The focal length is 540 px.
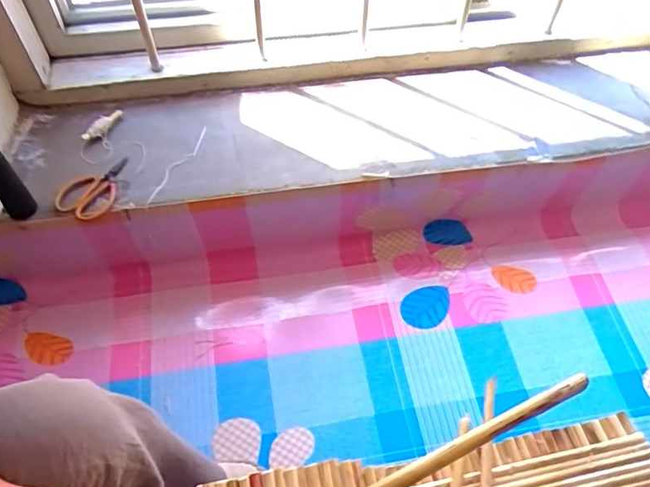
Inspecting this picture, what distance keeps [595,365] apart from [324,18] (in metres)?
0.689

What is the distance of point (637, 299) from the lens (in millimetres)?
824

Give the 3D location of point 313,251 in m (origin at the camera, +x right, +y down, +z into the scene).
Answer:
(-0.019, 0.014, 0.902)

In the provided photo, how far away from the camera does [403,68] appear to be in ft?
2.989

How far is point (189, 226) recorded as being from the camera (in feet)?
2.645

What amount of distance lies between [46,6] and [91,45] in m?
0.095

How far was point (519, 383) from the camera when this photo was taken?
2.508ft

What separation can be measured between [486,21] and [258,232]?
0.509 meters

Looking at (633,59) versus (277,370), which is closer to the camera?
(277,370)

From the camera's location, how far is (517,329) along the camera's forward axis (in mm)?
805

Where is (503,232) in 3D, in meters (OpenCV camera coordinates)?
(0.325, -0.020, 0.969)

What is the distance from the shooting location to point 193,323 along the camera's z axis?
845 mm

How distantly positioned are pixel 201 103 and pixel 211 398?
18.96 inches

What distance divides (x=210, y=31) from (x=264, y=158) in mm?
290

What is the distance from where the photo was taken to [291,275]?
0.891m

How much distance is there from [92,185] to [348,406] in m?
0.481

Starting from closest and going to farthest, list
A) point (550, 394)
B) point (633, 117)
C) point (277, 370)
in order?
point (550, 394) < point (277, 370) < point (633, 117)

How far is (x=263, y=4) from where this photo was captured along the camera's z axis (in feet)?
2.716

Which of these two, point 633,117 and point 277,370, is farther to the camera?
point 633,117

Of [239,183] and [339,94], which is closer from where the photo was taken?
[239,183]

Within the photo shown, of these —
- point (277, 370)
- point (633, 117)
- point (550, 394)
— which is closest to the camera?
point (550, 394)

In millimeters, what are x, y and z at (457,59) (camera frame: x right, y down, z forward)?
(226, -312, 921)

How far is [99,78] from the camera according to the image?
885 mm
